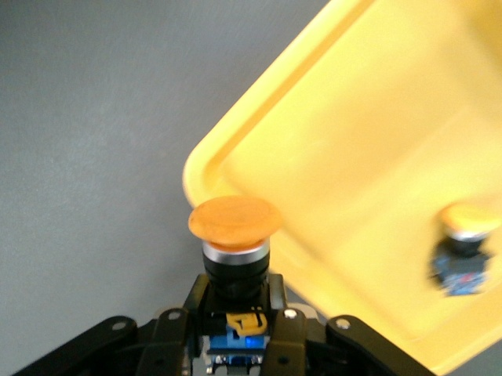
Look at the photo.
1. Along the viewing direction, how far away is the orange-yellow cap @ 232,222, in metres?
Approx. 0.124 metres.
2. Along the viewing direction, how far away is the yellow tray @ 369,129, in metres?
Approx. 0.248 metres.
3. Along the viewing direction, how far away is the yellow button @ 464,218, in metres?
Approx. 0.258 metres.
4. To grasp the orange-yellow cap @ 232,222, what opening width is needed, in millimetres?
Approx. 38 millimetres.
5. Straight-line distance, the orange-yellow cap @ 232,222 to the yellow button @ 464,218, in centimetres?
Approx. 23.3 centimetres.
